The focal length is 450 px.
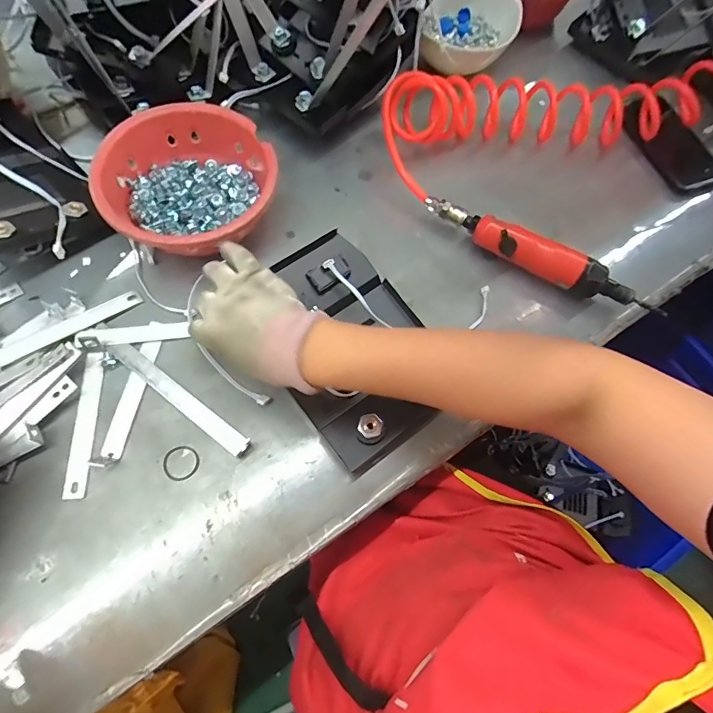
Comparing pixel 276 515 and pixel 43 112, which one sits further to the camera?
pixel 43 112

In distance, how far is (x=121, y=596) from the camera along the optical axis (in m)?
0.370

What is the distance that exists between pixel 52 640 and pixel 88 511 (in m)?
0.096

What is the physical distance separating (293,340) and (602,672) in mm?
274

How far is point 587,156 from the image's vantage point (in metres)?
0.611

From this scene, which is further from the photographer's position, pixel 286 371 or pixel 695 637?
pixel 286 371

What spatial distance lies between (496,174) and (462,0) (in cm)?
27.2

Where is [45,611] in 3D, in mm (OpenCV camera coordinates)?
(-252, 207, 362)

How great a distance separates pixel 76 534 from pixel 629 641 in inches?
16.57

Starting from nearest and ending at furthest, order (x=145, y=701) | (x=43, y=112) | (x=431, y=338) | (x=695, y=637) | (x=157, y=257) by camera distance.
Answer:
(x=695, y=637) → (x=431, y=338) → (x=157, y=257) → (x=43, y=112) → (x=145, y=701)

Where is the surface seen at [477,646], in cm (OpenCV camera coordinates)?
(8.0, 19.2, 29.5)

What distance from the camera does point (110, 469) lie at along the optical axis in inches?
15.96

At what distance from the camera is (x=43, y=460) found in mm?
403

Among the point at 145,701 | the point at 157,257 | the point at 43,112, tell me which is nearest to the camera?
the point at 157,257

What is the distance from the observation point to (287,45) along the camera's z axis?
0.554 m

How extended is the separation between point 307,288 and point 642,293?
515 millimetres

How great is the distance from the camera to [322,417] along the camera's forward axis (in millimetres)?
419

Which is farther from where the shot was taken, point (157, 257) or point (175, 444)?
point (157, 257)

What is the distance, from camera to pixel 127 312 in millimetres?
464

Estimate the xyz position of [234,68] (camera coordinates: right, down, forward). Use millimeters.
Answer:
(-150, -353, 547)

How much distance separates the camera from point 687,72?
557 millimetres

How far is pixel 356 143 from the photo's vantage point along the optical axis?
582mm

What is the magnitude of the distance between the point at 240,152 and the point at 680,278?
20.50 inches
